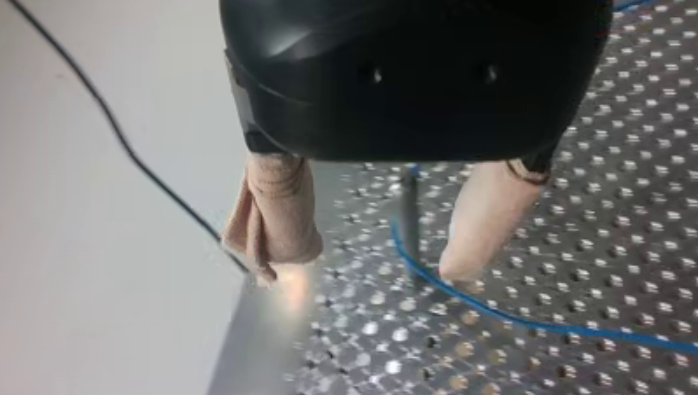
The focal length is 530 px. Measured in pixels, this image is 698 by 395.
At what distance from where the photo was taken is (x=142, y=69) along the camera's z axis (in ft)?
1.449

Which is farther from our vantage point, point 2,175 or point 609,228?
point 2,175

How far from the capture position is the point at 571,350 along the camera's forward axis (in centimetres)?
31.7

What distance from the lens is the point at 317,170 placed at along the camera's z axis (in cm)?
38.4

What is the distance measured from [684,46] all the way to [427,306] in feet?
0.855

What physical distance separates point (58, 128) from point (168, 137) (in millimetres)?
96

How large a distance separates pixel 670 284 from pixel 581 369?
0.253ft

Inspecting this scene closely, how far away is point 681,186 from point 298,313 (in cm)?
26.2

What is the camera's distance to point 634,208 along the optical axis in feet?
1.120

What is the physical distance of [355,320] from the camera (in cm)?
34.1

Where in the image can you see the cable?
[506, 317]

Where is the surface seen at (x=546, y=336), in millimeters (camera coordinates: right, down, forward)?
(121, 85, 322)

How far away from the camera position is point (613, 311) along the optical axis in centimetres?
32.2

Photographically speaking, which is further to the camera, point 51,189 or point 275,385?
point 51,189

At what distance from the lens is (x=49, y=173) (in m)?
0.417

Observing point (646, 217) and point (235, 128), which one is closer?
point (646, 217)

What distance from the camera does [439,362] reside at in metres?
0.325

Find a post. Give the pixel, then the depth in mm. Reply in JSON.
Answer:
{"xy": [408, 215], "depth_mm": 362}

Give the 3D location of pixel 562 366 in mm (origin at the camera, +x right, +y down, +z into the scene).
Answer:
(128, 101, 315)
